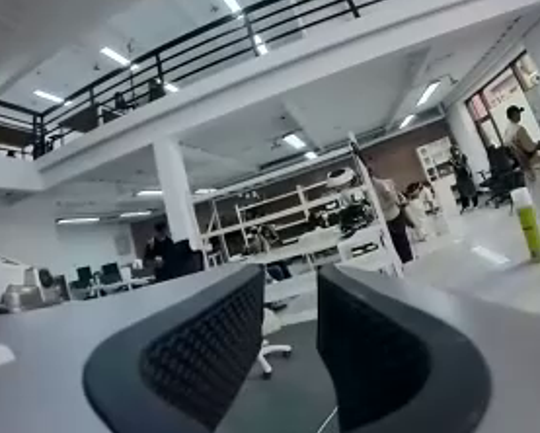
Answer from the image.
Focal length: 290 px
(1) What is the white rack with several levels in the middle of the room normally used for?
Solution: It is normally used for storing things on its shelves.
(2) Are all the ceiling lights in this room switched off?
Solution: No, they are lit.
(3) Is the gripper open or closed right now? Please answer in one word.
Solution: Open
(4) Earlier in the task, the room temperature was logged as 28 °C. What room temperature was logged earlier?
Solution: The room temperature logged earlier was 28 °C.
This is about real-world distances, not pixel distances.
(5) need distance the spot at pixel 188,260 to the spot at pixel 480,157
Round it.
Solution: Looks like 584 cm.
